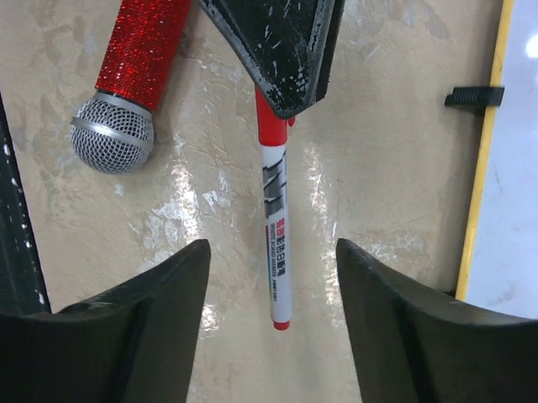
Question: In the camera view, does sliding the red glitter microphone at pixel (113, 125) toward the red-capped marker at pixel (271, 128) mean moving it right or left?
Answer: right

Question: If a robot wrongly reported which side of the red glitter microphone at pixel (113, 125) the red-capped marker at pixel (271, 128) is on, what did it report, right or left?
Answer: left

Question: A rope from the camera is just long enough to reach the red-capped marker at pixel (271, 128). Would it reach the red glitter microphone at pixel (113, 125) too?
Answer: no

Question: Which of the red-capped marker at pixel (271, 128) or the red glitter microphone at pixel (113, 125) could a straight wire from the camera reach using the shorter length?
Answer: the red-capped marker

